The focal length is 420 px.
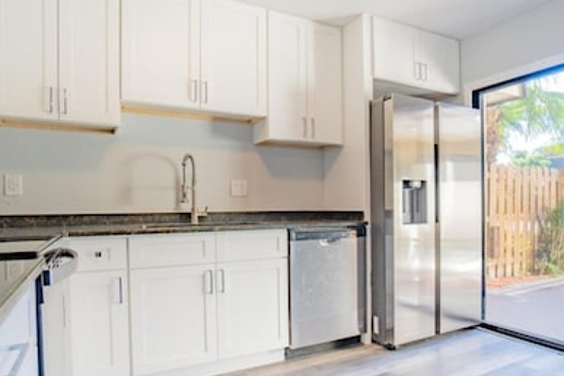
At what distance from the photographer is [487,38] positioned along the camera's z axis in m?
3.25

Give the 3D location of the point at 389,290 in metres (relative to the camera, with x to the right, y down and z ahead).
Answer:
(0.77, 0.73, 2.82)

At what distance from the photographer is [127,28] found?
9.11 ft

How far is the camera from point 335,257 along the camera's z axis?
286cm

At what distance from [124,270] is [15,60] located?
1.26 m

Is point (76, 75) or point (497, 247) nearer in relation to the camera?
point (76, 75)

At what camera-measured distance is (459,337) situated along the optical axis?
295 centimetres

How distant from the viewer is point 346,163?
3261 millimetres

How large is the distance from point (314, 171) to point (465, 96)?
1433 millimetres

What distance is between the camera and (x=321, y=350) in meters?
2.84

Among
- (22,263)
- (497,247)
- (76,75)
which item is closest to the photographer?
(22,263)

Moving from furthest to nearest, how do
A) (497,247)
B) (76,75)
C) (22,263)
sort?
(497,247) > (76,75) > (22,263)

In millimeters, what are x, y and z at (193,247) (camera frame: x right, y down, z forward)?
(-489, 349, 2503)

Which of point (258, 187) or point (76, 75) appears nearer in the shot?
point (76, 75)

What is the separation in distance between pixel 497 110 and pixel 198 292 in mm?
2631

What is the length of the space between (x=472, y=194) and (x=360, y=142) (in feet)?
3.23

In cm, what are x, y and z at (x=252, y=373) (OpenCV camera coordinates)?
(-17, 114, 253)

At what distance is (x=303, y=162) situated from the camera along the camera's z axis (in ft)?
11.6

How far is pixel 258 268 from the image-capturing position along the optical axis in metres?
2.65

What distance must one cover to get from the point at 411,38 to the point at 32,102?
2.56 m

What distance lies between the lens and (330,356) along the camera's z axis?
2.75 metres

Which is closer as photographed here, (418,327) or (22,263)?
(22,263)

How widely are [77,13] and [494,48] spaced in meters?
2.86
